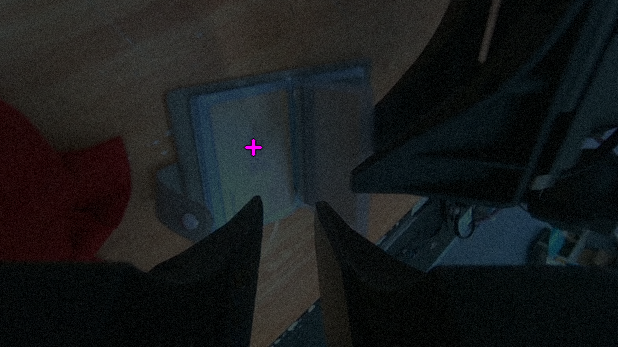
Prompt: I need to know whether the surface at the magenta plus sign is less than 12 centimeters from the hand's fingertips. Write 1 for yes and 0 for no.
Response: 1

